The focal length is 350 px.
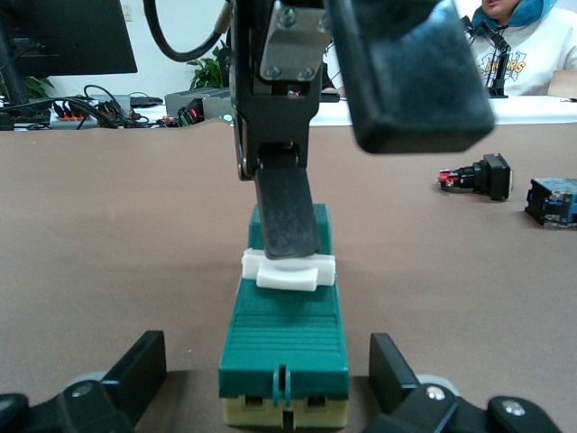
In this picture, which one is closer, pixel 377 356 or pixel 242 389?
pixel 242 389

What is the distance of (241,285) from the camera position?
0.15 metres

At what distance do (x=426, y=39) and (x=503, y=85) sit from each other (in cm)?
155.4

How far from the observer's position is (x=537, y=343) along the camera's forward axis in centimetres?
16.3

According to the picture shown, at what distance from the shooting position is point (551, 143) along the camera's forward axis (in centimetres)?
53.8

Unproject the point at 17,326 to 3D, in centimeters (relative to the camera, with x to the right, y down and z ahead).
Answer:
(-13.9, 5.4, 17.6)

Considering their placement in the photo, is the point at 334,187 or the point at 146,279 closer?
the point at 146,279

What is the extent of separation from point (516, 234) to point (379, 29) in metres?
0.24

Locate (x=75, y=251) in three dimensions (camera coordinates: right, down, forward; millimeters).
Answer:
(-154, 22, 247)

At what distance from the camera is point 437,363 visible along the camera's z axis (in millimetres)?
152

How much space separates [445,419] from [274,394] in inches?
1.99

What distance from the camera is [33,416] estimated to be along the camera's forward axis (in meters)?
0.10

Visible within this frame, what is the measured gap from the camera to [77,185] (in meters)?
0.38

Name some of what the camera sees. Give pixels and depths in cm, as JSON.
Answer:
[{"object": "load switch", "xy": [284, 338], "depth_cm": 12.5}, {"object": "white toggle", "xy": [289, 270], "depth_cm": 14.6}]

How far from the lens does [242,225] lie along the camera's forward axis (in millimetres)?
284

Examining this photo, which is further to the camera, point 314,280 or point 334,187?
point 334,187

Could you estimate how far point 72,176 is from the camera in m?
0.41

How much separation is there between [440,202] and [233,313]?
0.832ft
